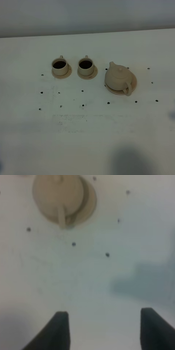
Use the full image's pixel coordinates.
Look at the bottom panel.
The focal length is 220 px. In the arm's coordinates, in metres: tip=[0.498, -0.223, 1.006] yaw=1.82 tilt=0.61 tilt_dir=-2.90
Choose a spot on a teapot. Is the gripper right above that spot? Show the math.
Teapot: at (58, 192)
Where the gripper would land: (95, 314)
Offset right in the image ≈ -0.059 m
Offset up in the image ≈ 0.194 m
Image right, in the arm's axes = (cos(yaw), sin(yaw)) = (cos(1.82), sin(1.82)) = (-0.247, 0.969)
Image up, in the arm's axes = (-sin(yaw), cos(yaw)) = (-0.969, -0.247)
Move = offset right × image right + offset up × image up = -0.059 × (-0.247, 0.969) + 0.194 × (-0.969, -0.247) = (-0.173, -0.105) m
Goal = tip + move = (0.498, -0.223) + (-0.173, -0.105) = (0.325, -0.328) m
Length of the move = √((-0.173)² + (-0.105)²) = 0.202 m
Lined up (within 0.02 m)? 0.202 ≥ 0.02, so no
